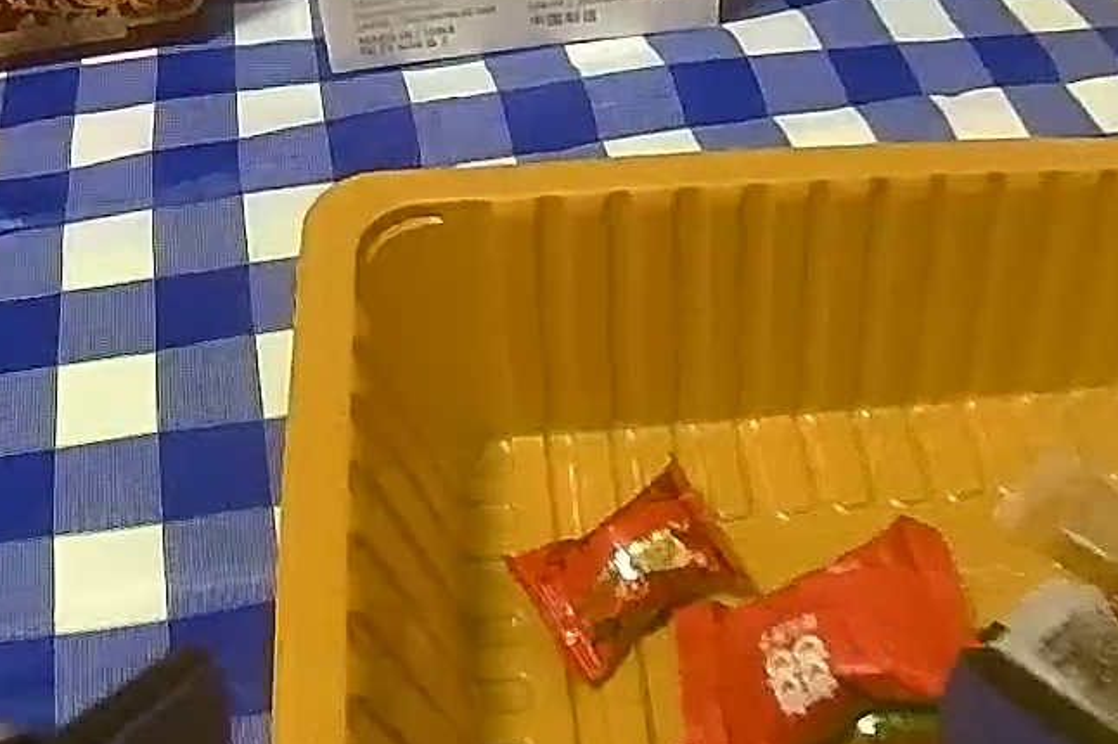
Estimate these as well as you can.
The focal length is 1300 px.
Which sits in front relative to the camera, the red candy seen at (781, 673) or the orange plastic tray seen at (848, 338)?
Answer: the red candy
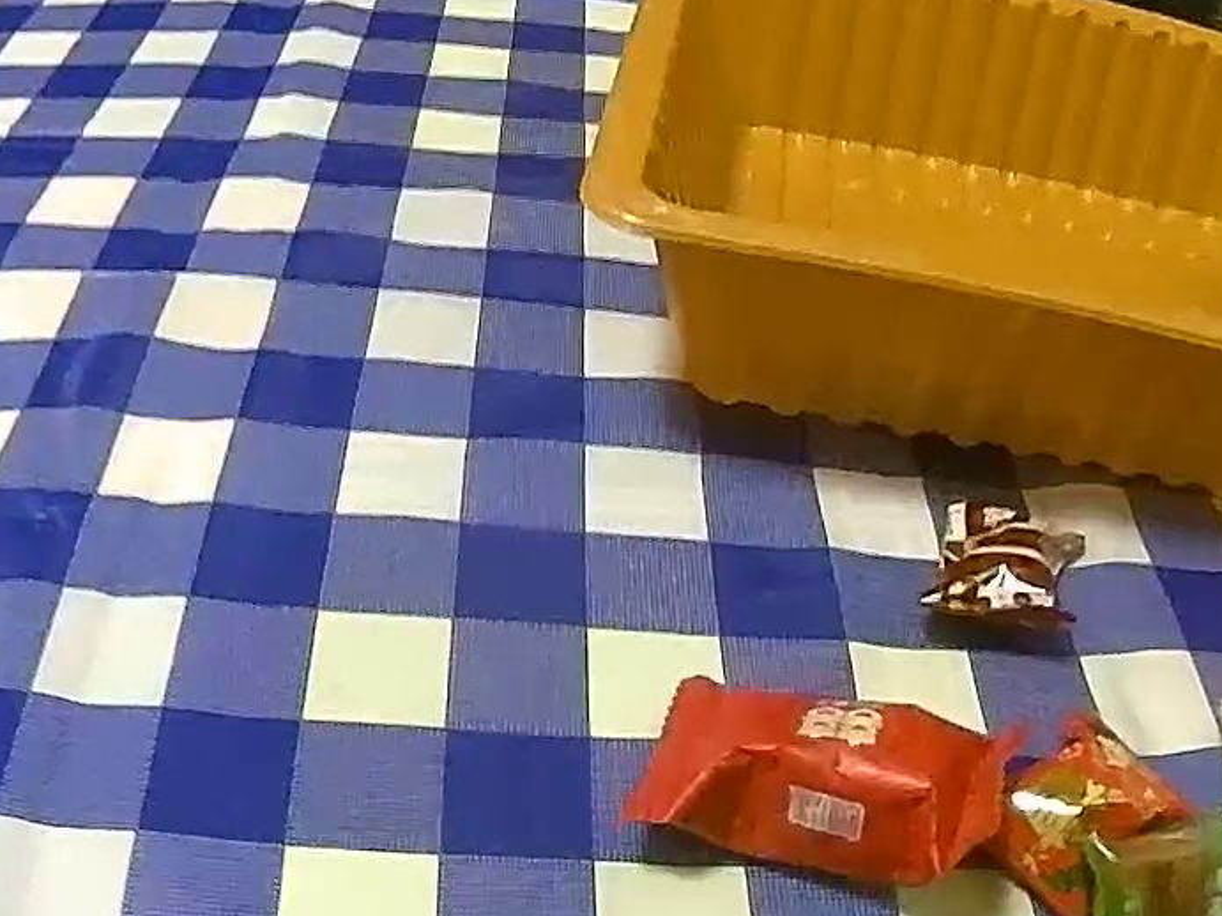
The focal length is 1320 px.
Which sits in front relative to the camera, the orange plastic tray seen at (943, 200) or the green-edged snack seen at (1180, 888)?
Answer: the green-edged snack
